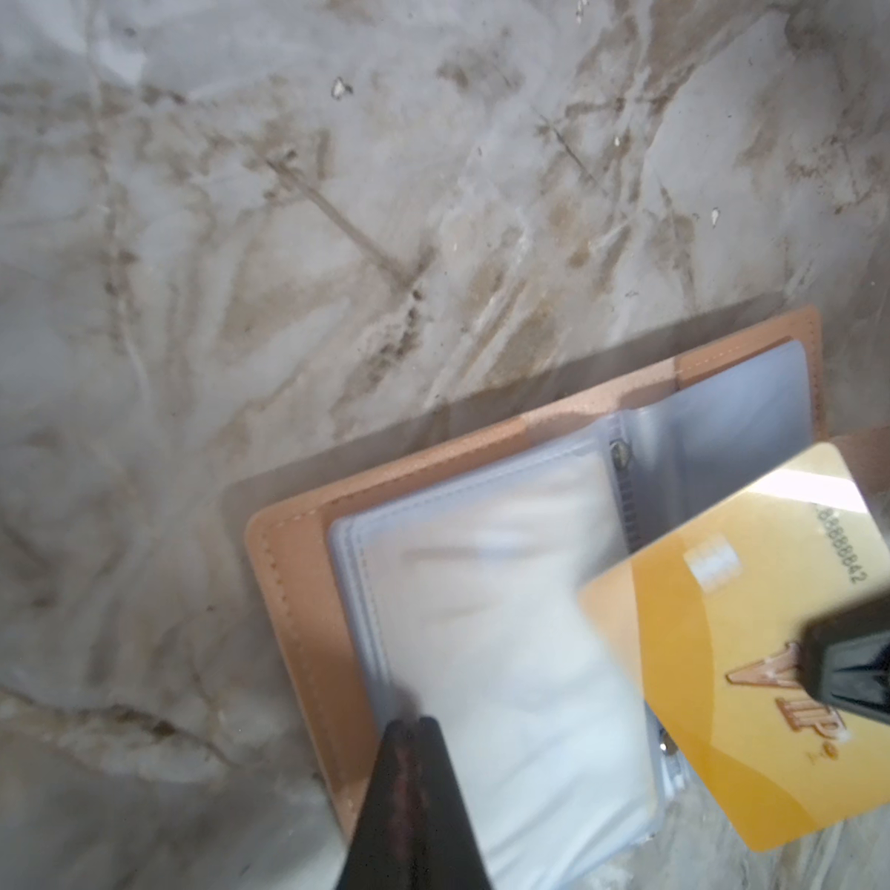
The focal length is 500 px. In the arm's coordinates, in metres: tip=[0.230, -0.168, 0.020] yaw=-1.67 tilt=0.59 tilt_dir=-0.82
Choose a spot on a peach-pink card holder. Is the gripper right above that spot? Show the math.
Peach-pink card holder: pixel (294, 586)
Where the gripper would land: (393, 721)
Error right in the picture: about -0.021 m
Error up in the picture: about 0.029 m
Picture right, in the arm's axes = (cos(yaw), sin(yaw)) = (cos(-1.67), sin(-1.67)) = (-0.099, -0.995)
Picture up, in the arm's axes = (-sin(yaw), cos(yaw)) = (0.995, -0.099)
Move = error right * picture right + error up * picture up = -0.021 * (-0.099, -0.995) + 0.029 * (0.995, -0.099) = (0.031, 0.018) m
New position = tip + move = (0.230, -0.168) + (0.031, 0.018) = (0.261, -0.150) m
Distance to move = sqrt(0.031^2 + 0.018^2) = 0.036 m
Lined up (within 0.02 m)? 0.036 >= 0.02, so no
